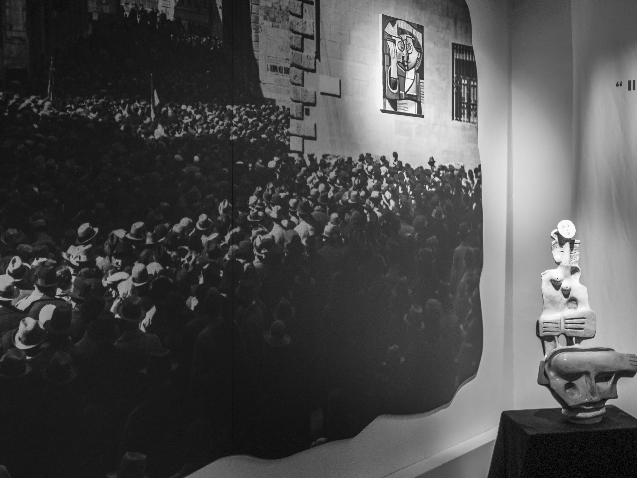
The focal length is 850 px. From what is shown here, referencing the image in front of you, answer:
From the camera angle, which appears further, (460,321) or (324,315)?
(460,321)

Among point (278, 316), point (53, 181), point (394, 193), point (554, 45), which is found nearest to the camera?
point (53, 181)

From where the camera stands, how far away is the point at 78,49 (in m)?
2.47

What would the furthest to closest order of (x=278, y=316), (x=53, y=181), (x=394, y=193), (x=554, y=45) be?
(x=554, y=45) > (x=394, y=193) > (x=278, y=316) > (x=53, y=181)

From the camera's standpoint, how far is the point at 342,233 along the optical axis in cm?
348

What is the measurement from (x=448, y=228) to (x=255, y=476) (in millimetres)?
1584

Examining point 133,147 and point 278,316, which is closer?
point 133,147

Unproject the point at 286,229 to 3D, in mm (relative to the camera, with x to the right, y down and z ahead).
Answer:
(-119, -36, 3191)

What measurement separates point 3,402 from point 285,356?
1.11 metres

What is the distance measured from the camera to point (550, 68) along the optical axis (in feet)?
14.6

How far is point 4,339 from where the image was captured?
2.34 metres

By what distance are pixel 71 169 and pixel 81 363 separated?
0.56m

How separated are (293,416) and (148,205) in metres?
1.06

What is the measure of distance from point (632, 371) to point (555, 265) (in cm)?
114

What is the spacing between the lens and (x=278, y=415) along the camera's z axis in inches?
126

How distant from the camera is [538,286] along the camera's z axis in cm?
454

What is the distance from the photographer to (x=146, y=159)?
105 inches

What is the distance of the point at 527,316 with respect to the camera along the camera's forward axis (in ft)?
15.1

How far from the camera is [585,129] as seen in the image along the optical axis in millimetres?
4249

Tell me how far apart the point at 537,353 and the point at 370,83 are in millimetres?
1883

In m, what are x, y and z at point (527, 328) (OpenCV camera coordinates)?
(1.15, 0.50, 4.62)

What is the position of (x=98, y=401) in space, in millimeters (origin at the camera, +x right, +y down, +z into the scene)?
(-643, 475, 2580)

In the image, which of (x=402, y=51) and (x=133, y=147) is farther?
(x=402, y=51)
